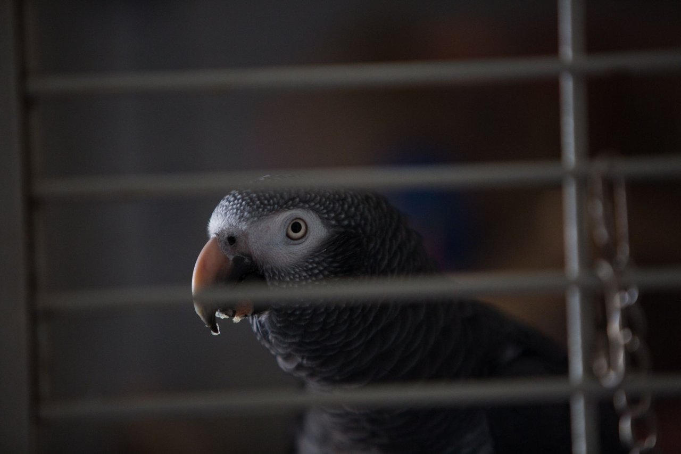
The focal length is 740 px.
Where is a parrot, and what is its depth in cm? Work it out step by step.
Position in the image: (372, 327)
Edge pixels: (213, 214), (617, 449)
Apparent size = sqrt((617 - 213)^2 + (449 - 214)^2) = 467 px
Real size: about 19.0 cm
Depth = focal length * real size / apparent size = 740 * 19.0 / 467 = 30.1 cm
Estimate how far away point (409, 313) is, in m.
0.302
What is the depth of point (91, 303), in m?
0.217
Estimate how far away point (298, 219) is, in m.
0.284
